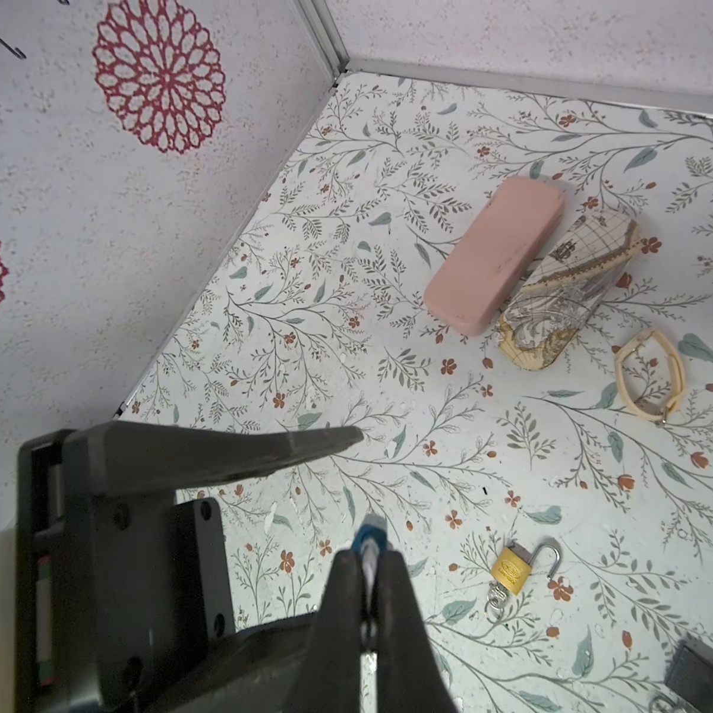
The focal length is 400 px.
With sorted(objs, key=lambda o: -o.x), would the pink oblong case at x=492, y=253 appear after or before a detection at the image's centre column?
Options: before | after

before

For the quickest grab of the pink oblong case at x=492, y=253, should the gripper parked at the left or right edge of the picture be used?
Options: left | right

right

